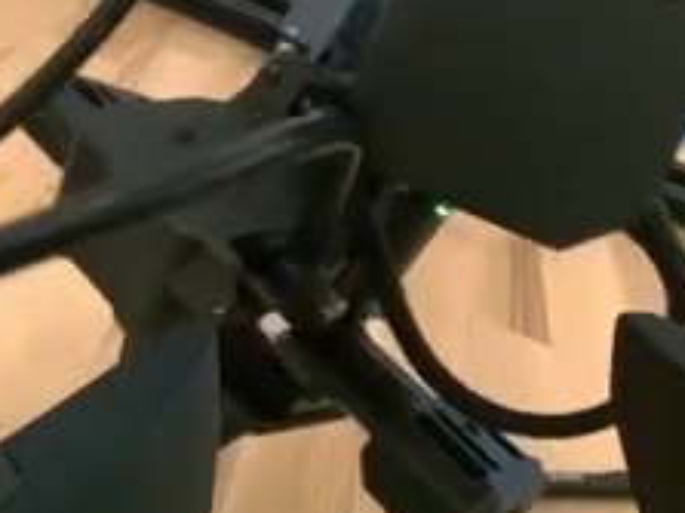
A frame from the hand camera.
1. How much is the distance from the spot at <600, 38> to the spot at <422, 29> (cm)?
3
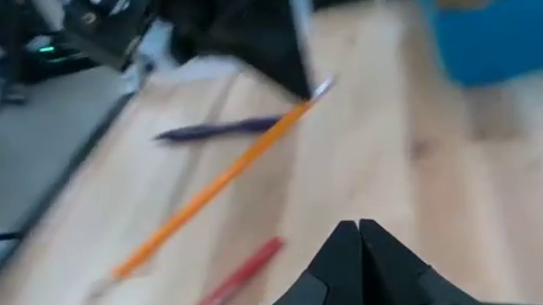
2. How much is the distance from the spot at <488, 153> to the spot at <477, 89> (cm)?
8
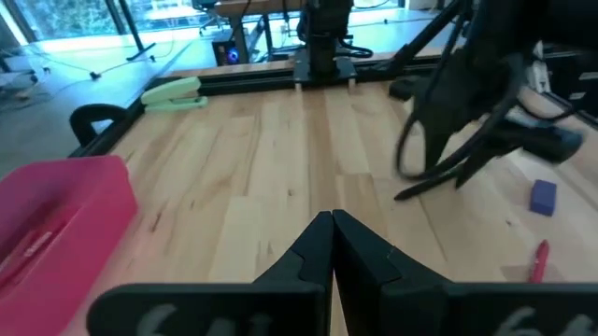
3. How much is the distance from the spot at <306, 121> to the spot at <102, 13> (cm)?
472
